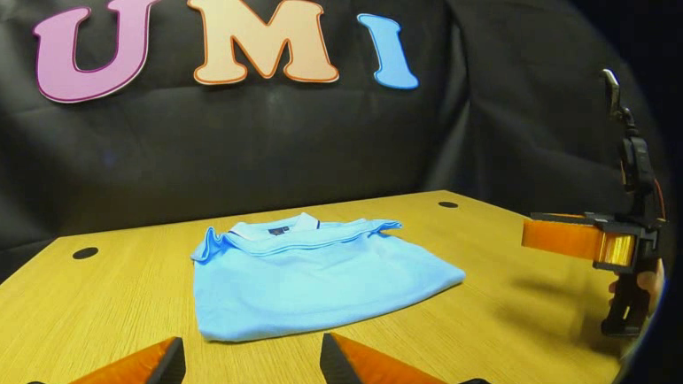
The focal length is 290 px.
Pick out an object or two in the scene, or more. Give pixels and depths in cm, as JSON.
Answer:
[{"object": "wooden table", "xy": [57, 317], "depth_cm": 16.2}, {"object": "light blue polo shirt", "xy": [305, 282], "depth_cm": 31.0}]

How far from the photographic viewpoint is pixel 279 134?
59.8cm

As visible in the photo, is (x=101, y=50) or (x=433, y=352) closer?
(x=433, y=352)

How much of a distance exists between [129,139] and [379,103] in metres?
0.594

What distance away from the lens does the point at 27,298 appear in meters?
0.170

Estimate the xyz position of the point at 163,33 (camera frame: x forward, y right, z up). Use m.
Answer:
(0.430, -0.329, 0.410)

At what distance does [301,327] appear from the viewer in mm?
225

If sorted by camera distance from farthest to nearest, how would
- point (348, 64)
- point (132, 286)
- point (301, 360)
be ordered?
1. point (348, 64)
2. point (132, 286)
3. point (301, 360)

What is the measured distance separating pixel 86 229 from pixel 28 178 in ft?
0.668

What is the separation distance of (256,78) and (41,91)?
48.8 centimetres

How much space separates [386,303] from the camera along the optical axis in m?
0.268

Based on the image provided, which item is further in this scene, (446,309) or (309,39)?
(309,39)

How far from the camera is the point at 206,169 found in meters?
0.536

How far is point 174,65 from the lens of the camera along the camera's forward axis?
0.459 metres

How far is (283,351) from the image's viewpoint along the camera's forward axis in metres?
0.195

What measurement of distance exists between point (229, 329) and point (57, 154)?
558 millimetres

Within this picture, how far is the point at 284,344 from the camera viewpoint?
8.09 inches

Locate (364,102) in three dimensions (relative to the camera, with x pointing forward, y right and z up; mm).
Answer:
(686, 71, 254)
